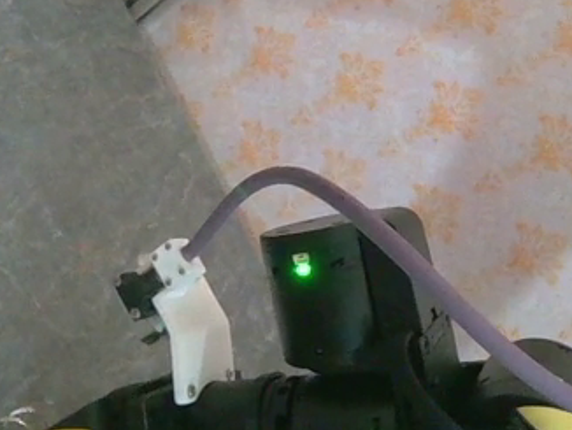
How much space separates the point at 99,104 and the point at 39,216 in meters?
0.145

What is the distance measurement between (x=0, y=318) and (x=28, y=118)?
16.2 centimetres

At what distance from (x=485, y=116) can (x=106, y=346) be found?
14.36 inches

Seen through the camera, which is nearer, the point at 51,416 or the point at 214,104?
the point at 51,416

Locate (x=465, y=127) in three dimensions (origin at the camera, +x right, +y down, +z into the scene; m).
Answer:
(0.158, -0.077, 0.604)

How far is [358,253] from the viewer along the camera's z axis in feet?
0.908

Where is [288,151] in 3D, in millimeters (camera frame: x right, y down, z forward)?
(3, -63, 683)

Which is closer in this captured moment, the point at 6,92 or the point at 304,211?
the point at 6,92

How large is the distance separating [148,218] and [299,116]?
198 mm

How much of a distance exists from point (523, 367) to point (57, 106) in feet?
1.355

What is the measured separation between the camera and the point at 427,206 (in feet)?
2.061

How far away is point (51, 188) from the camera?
0.485 m

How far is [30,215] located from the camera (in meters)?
0.457

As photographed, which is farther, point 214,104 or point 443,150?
point 214,104

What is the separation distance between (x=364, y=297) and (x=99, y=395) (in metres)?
0.229

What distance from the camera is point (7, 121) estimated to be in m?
0.479

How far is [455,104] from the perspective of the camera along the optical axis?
60.5cm

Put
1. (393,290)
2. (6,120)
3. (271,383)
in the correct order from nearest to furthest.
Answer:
1. (393,290)
2. (271,383)
3. (6,120)

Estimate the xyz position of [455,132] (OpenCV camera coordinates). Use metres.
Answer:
(0.150, -0.073, 0.608)

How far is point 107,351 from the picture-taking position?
456 mm

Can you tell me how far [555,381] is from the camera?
0.232m

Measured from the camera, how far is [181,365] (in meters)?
0.324

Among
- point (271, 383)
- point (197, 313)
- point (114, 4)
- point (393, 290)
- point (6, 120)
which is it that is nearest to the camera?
point (393, 290)
